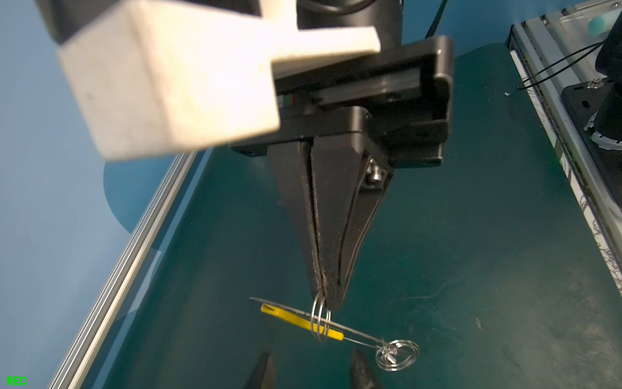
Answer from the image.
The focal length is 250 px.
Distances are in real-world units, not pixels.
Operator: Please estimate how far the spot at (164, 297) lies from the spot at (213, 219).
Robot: approximately 6.4 in
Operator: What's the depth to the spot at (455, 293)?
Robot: approximately 11.6 in
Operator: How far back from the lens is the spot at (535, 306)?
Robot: approximately 10.3 in
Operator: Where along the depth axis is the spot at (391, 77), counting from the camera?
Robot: approximately 3.8 in
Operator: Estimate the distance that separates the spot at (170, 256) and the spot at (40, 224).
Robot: approximately 7.9 in
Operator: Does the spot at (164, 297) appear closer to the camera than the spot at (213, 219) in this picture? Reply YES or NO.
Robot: YES
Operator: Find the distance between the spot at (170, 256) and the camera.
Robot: approximately 20.4 in
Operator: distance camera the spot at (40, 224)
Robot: approximately 14.8 in
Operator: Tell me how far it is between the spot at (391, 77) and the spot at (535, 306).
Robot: approximately 12.1 in
